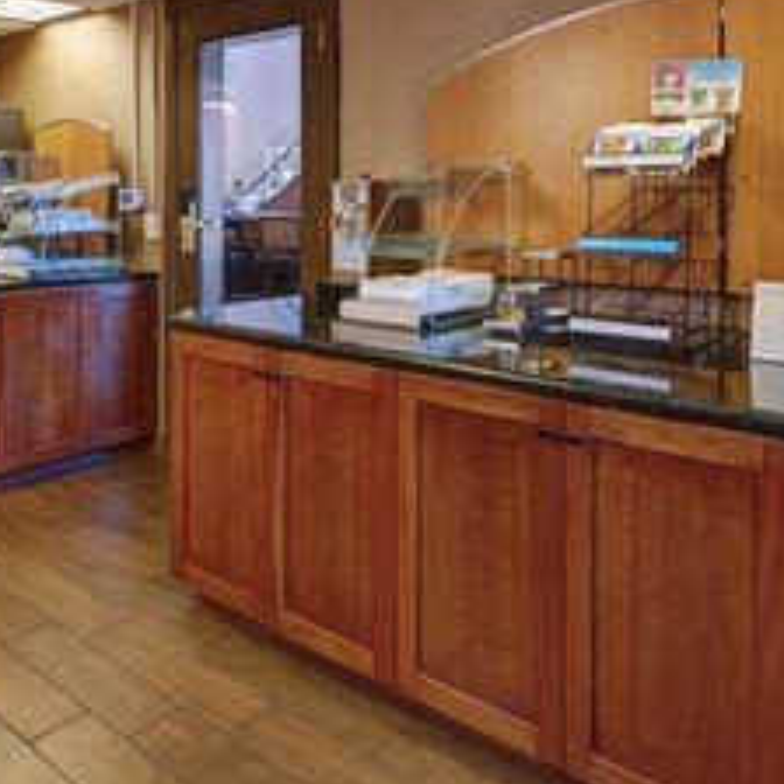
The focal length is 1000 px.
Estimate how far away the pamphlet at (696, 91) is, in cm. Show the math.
Opposite edges: (649, 87), (743, 87)
Actual span ≈ 23.3 cm
Apparent span = 743 − 649 = 94 px
Depth = focal length × actual span ÷ apparent span = 1000 × 23.3 ÷ 94 = 247.9 cm
